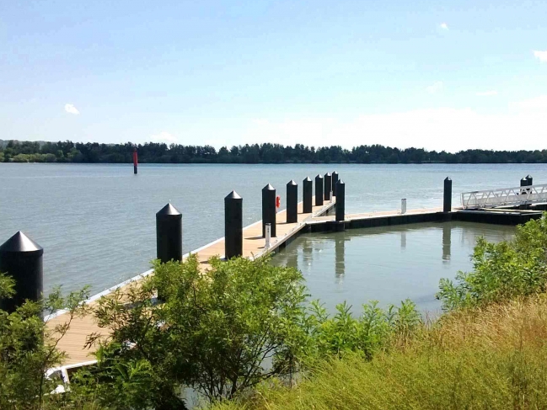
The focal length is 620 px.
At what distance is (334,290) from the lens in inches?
527

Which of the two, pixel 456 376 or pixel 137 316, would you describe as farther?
pixel 137 316

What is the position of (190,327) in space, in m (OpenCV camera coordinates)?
(-0.71, 1.06, 5.48)

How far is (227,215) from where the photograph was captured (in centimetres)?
1435

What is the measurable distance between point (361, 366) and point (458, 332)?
1675 mm

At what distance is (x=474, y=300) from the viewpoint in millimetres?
7894

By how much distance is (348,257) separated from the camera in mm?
17928

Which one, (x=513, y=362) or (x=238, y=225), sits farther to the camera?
(x=238, y=225)

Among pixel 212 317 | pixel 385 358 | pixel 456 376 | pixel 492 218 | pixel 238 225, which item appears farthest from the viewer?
pixel 492 218

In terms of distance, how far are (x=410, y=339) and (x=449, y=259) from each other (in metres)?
12.5

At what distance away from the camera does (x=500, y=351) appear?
3855mm

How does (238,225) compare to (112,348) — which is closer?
(112,348)

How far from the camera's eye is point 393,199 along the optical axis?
151ft

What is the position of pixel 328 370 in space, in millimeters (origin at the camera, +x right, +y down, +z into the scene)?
(436, 1313, 4914)

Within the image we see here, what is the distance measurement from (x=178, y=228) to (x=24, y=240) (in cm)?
500

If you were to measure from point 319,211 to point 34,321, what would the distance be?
24871 mm

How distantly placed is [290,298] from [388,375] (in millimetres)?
2309

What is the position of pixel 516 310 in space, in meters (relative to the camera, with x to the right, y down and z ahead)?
(2.36, 1.03, 5.88)

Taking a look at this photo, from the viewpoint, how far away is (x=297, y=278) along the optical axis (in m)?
6.04

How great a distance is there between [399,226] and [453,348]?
21033 mm

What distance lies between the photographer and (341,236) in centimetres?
2217

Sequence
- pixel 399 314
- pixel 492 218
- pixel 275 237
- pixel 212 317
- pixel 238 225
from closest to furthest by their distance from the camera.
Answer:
pixel 212 317 < pixel 399 314 < pixel 238 225 < pixel 275 237 < pixel 492 218

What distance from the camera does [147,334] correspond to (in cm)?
559
